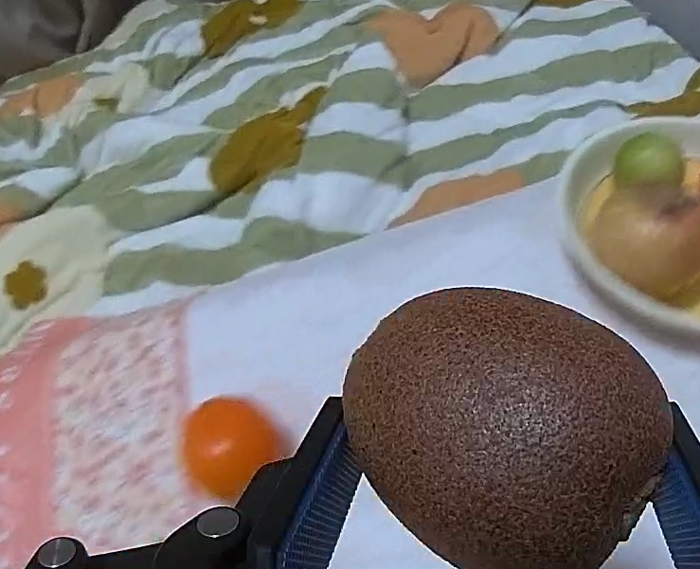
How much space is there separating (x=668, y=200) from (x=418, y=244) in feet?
0.565

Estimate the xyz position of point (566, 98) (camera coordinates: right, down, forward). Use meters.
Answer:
(0.299, -0.267, 0.757)

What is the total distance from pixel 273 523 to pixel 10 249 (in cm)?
81.0

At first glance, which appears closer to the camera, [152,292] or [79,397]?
[79,397]

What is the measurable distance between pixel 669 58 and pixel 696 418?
729mm

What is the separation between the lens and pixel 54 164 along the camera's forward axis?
881 millimetres

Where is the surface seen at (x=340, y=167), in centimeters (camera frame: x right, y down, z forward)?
(-1.4, -13.7, 68.2)

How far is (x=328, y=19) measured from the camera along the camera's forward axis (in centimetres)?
102.8

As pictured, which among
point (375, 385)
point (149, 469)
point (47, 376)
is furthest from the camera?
point (47, 376)

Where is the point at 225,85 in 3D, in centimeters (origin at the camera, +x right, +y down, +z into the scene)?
(-22.3, -32.8, 93.8)

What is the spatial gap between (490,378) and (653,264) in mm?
240

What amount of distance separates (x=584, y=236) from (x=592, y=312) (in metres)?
0.057

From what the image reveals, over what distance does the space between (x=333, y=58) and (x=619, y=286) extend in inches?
28.48

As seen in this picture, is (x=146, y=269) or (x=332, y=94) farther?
(x=332, y=94)

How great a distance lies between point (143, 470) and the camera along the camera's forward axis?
1.088ft

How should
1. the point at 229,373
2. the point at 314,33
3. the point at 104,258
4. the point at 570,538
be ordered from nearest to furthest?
the point at 570,538 < the point at 229,373 < the point at 104,258 < the point at 314,33

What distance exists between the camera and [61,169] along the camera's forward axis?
0.874 m

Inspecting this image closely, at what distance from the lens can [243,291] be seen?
40.7 centimetres

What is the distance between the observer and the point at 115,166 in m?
0.860

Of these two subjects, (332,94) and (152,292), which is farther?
(332,94)

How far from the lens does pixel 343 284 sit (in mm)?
389

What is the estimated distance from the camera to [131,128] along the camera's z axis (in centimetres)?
86.6

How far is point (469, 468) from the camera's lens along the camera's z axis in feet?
0.279
